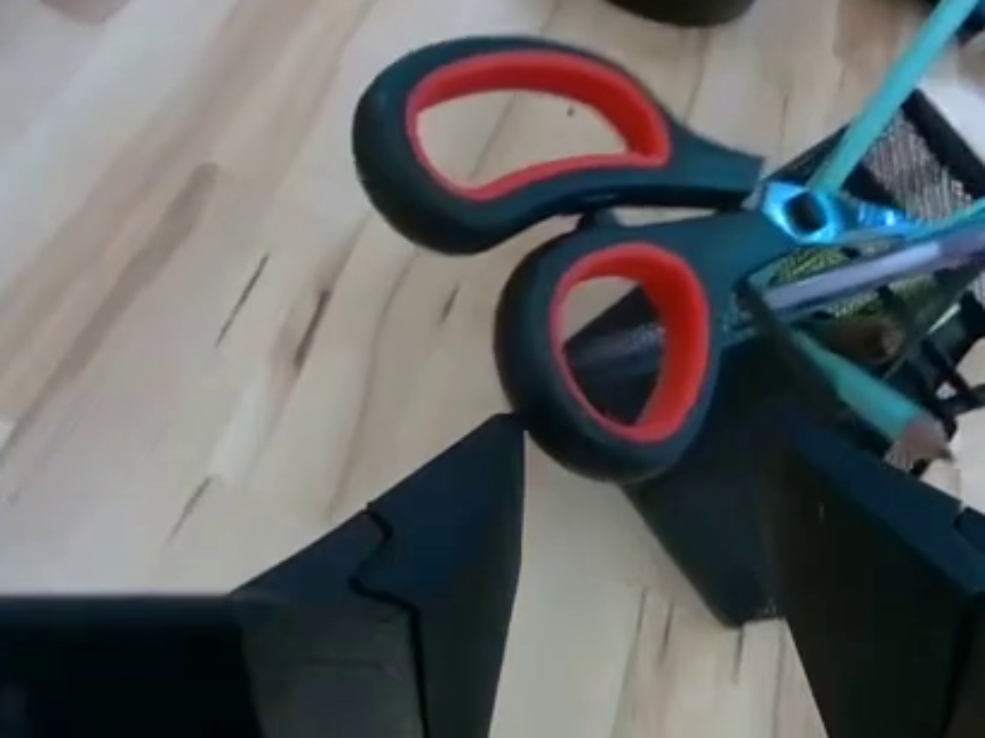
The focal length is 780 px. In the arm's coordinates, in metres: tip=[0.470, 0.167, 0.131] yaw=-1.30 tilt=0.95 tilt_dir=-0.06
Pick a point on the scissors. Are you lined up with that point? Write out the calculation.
Scissors: pixel (719, 176)
Where the gripper would land if it went straight down: (422, 604)
Error right in the picture: about 0.027 m
Error up in the picture: about 0.068 m
Picture right, in the arm's axes = (cos(yaw), sin(yaw)) = (cos(-1.30), sin(-1.30)) = (0.267, -0.964)
Picture up, in the arm's axes = (-sin(yaw), cos(yaw)) = (0.964, 0.267)
Move = error right * picture right + error up * picture up = 0.027 * (0.267, -0.964) + 0.068 * (0.964, 0.267) = (0.073, -0.008) m
Goal = tip + move = (0.470, 0.167) + (0.073, -0.008) = (0.543, 0.159) m
Distance to move = sqrt(0.073^2 + (-0.008)^2) = 0.073 m
Lined up (within 0.02 m)? 0.073 >= 0.02, so no
